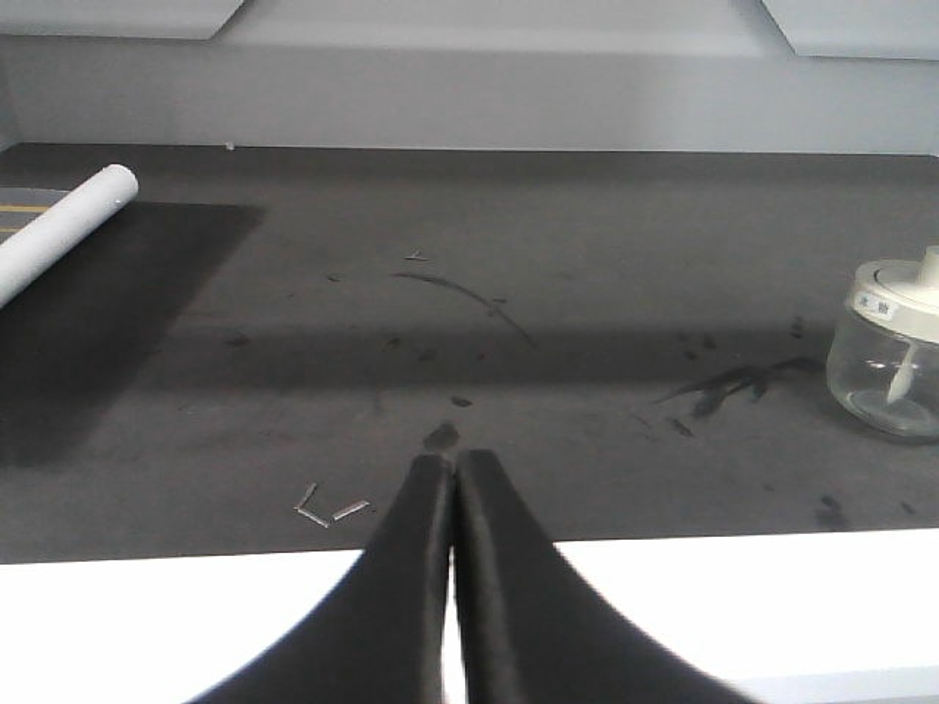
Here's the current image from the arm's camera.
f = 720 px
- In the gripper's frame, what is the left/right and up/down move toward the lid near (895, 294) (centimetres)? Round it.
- Right: 24 centimetres and down: 6 centimetres
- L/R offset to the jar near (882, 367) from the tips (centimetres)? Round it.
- Right: 24 centimetres
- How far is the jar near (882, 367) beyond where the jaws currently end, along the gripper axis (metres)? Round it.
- 0.26 metres
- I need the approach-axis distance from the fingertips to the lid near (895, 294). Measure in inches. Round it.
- 10 inches
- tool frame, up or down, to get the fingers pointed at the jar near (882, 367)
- Down
